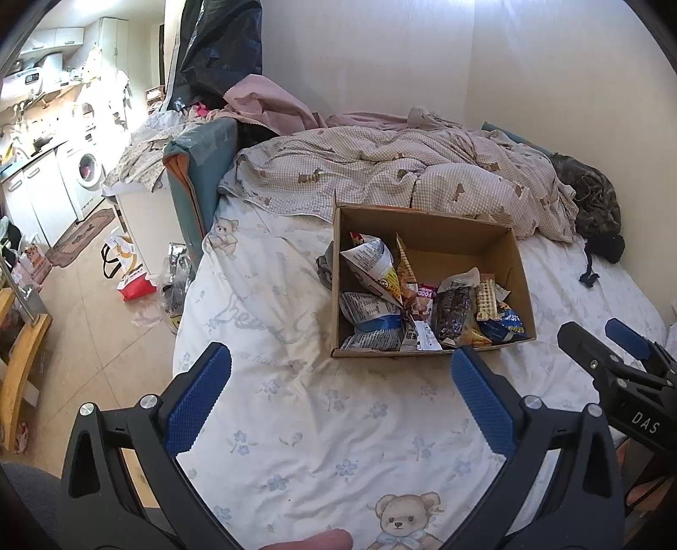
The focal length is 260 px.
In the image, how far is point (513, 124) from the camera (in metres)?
1.15

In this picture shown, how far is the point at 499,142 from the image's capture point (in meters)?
0.95

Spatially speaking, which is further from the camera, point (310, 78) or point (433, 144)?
point (310, 78)

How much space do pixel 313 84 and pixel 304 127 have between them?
0.56m

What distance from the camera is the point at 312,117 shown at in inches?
41.78

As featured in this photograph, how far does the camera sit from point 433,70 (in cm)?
127.6

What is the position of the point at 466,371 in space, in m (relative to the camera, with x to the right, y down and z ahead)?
(0.052, 0.041, 0.093)

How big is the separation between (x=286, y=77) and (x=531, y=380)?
1.77 meters

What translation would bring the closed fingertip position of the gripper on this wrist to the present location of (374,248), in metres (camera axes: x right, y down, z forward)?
(0.042, -0.062, 0.180)

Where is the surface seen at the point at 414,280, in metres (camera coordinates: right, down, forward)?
(0.100, 0.013, 0.342)

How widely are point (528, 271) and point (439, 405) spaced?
412 mm

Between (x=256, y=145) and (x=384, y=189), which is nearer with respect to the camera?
(x=384, y=189)

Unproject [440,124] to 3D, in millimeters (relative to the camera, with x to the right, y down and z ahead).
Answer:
(536, -785, 1157)

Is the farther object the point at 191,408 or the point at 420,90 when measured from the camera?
the point at 420,90

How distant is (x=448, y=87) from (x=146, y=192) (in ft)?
6.08

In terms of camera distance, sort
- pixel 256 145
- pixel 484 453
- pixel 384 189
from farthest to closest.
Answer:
pixel 256 145
pixel 384 189
pixel 484 453

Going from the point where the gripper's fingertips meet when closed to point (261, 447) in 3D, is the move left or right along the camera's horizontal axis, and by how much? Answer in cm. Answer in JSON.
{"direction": "left", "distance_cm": 8.8}

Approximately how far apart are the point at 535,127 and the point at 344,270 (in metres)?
1.55

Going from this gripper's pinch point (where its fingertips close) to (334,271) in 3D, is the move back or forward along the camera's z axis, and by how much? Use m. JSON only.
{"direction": "forward", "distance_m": 0.164}

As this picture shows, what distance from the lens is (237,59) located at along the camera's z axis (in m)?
0.72

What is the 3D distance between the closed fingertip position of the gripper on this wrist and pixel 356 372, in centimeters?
21.9

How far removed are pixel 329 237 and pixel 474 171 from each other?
39.8 centimetres

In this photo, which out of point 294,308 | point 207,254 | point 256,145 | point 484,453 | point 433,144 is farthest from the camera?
point 256,145

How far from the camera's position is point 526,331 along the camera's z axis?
297 millimetres

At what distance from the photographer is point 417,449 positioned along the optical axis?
0.24m

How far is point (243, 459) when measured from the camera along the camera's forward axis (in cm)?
22.0

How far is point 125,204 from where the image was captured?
642 millimetres
